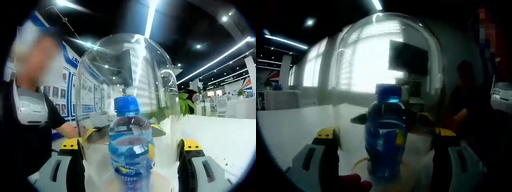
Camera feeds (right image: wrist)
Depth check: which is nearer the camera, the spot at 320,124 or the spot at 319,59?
the spot at 320,124
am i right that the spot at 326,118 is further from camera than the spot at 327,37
no
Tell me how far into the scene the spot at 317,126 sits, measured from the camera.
about 33.5 centimetres
